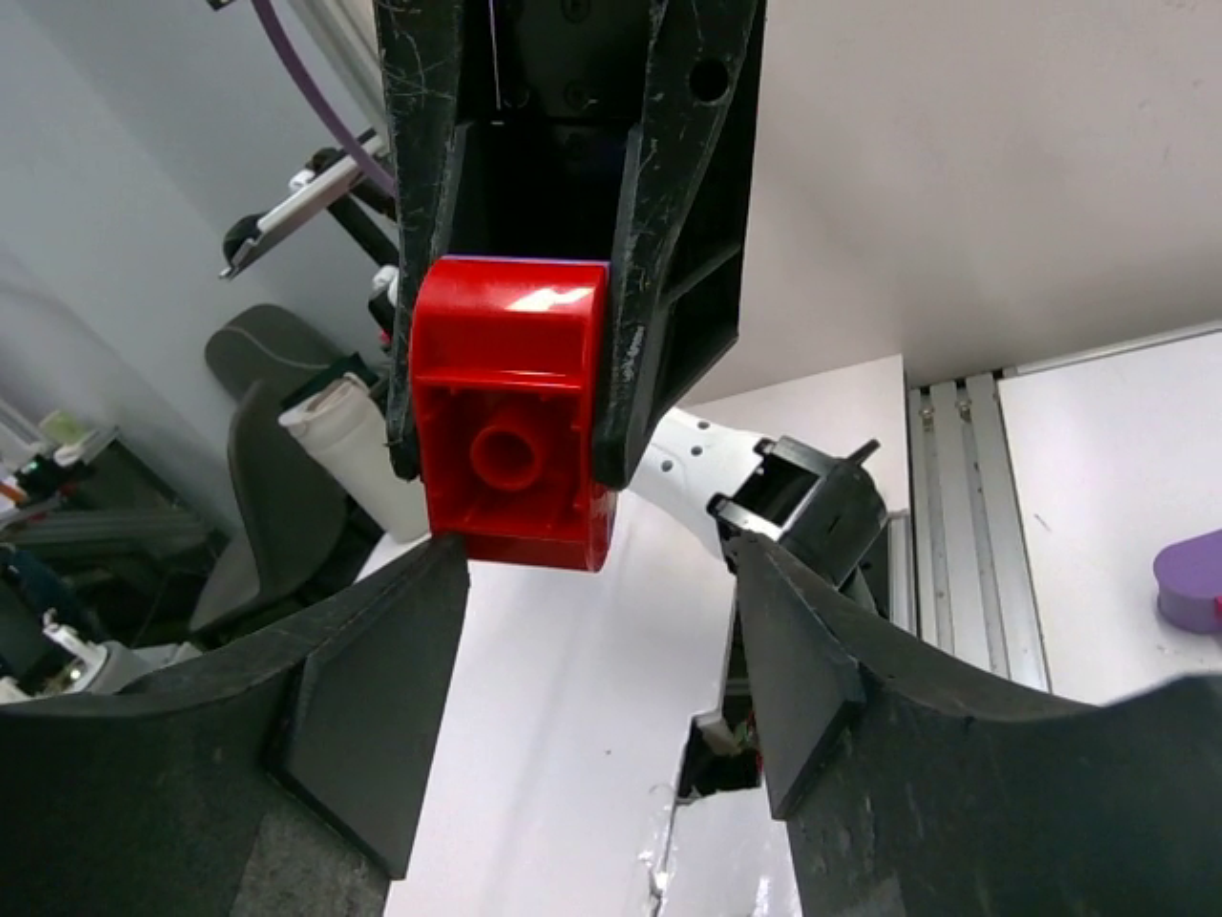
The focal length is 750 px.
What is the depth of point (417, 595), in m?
0.117
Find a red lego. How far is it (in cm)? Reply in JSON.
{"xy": [503, 358], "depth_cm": 13.1}
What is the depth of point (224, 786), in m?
0.063
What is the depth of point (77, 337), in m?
2.373
